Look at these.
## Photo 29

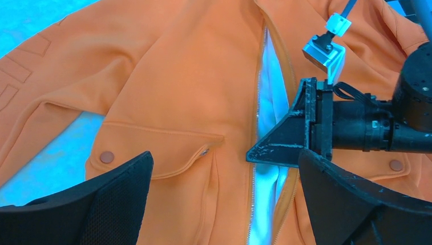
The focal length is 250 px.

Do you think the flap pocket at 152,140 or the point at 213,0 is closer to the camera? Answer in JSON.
{"answer": "flap pocket at 152,140"}
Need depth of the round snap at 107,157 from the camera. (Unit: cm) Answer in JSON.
{"answer_cm": 30.2}
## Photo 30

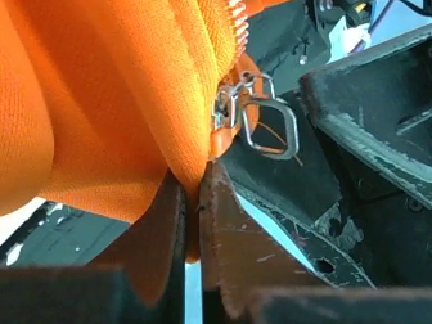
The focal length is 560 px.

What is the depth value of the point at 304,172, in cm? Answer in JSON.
{"answer_cm": 18.0}
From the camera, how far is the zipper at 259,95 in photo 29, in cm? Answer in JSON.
{"answer_cm": 37.5}
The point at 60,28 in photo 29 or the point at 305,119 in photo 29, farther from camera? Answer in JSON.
{"answer": "point at 60,28 in photo 29"}
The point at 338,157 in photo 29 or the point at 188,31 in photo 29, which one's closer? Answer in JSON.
{"answer": "point at 338,157 in photo 29"}
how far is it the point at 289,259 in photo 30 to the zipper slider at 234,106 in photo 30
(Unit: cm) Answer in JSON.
{"answer_cm": 6.3}
